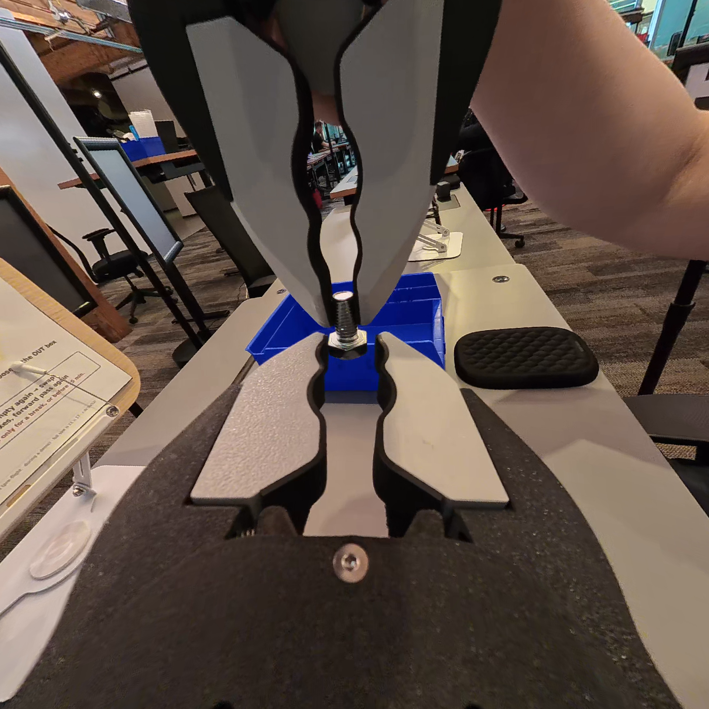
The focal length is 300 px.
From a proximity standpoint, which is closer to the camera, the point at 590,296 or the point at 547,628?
the point at 547,628

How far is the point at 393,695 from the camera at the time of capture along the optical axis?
0.122 feet

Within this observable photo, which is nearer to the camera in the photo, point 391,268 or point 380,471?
point 380,471

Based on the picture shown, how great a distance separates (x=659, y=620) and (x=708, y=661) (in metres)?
0.026

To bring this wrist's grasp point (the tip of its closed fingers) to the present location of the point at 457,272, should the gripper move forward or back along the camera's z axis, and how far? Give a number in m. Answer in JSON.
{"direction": "forward", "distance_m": 0.595}

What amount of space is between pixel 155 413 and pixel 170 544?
1.958 feet

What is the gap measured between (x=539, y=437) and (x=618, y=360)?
1340 mm

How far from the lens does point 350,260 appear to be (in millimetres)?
1050

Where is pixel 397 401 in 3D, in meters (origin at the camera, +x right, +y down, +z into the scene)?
(0.013, 0.014, 0.089)

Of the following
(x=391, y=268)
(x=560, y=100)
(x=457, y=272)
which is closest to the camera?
(x=391, y=268)

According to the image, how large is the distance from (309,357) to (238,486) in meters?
0.052

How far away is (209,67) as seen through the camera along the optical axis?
0.261ft

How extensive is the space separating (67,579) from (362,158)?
508mm

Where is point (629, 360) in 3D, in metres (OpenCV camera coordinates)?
(1.202, 0.025, 1.298)

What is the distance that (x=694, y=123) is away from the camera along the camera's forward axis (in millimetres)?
194

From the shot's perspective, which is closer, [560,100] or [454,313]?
[560,100]

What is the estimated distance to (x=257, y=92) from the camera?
0.268 ft

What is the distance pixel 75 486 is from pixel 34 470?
0.543ft

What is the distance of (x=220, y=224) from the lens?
4.243 feet

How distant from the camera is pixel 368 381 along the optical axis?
1.495ft

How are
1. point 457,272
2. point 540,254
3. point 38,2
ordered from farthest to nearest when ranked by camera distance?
point 38,2 > point 540,254 > point 457,272

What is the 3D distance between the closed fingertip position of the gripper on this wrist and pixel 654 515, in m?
0.339

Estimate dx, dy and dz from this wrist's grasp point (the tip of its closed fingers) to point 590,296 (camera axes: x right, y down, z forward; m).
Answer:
(1.358, -0.327, 1.568)

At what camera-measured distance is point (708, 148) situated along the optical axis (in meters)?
0.199

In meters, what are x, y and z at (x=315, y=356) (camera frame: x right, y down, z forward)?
(-0.014, 0.001, 0.109)

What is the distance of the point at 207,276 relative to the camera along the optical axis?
3694 mm

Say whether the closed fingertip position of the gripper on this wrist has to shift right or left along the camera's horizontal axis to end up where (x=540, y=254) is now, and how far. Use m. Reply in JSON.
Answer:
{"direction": "right", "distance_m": 1.414}
